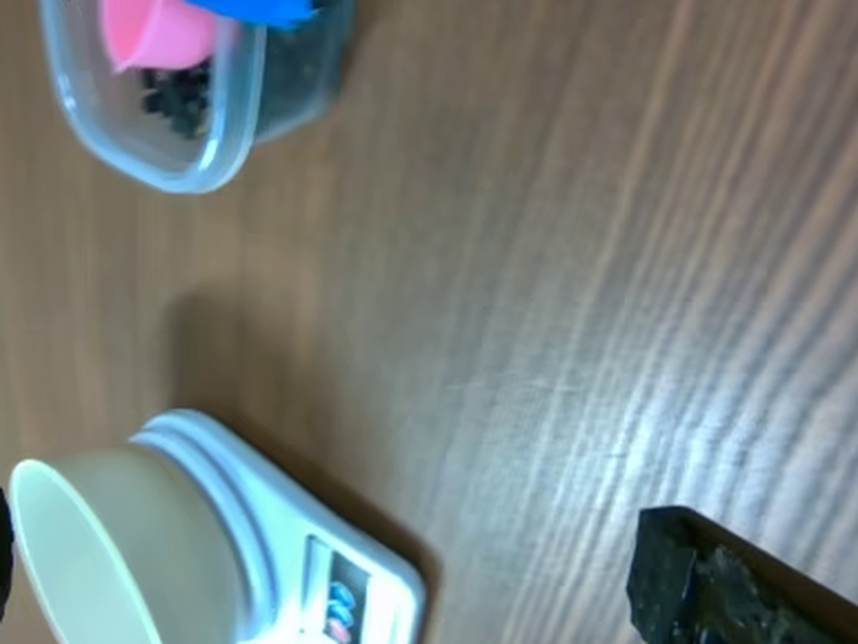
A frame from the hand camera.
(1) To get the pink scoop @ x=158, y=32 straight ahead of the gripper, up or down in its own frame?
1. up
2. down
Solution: 1.
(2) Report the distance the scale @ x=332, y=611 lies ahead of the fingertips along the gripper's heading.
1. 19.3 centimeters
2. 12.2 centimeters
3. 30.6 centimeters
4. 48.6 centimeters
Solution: 1.
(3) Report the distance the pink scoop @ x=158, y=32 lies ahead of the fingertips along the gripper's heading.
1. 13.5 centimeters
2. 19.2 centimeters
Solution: 2.
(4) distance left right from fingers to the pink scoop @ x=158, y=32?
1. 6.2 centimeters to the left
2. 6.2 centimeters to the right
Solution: 1.
